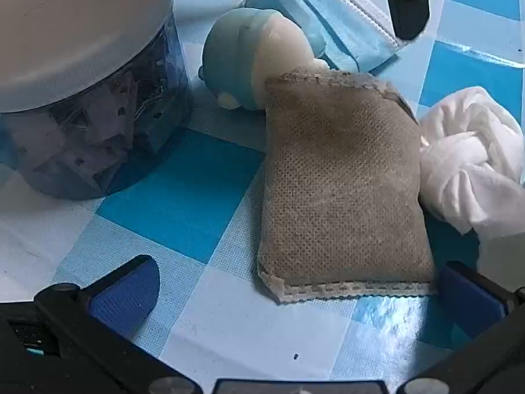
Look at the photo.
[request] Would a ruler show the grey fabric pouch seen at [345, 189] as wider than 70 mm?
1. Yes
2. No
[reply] 2
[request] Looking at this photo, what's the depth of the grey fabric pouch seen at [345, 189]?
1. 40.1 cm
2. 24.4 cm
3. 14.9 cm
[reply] 3
